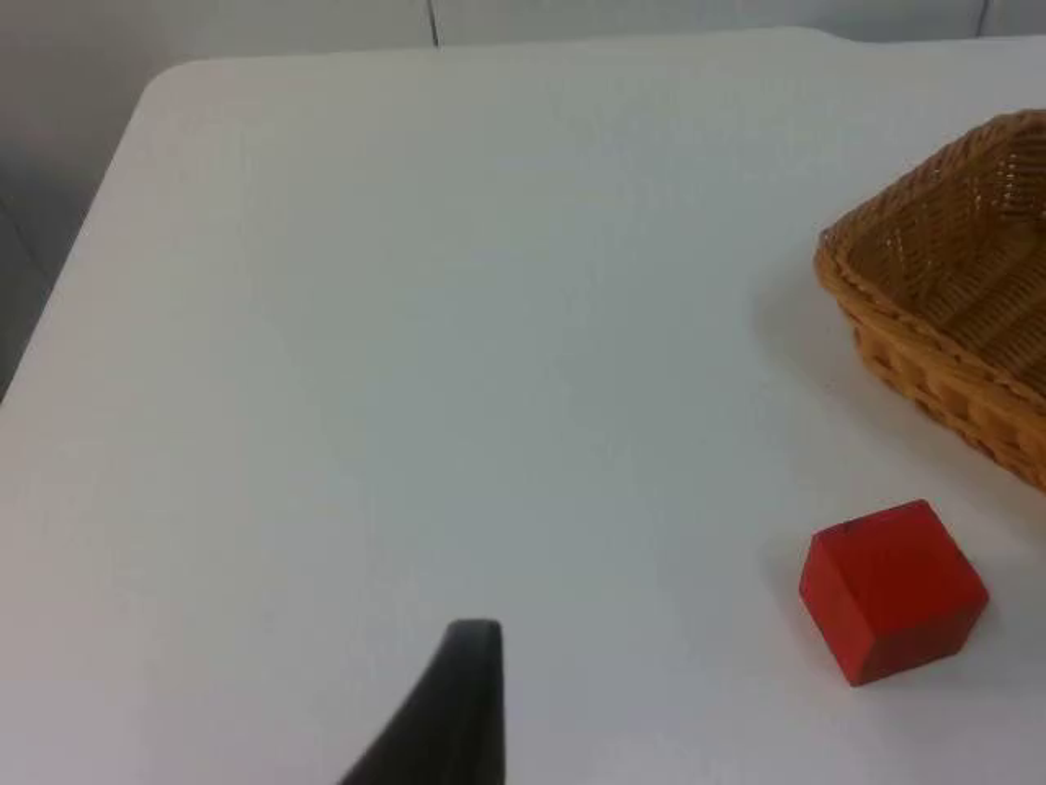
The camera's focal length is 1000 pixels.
Suppose the basket near <935, 265> and a cup placed at the exact middle of the image trade positions. Which way does the basket near <935, 265> travel, left or right? Answer: Left.
If air were blown at the red cube near <894, 597> from the outside inward toward the photo's middle, which way would the red cube near <894, 597> be pushed, left or right? Answer: Left.
Relative to the basket near <935, 265>, is steering to the right a move away from or toward it? Answer: Toward.
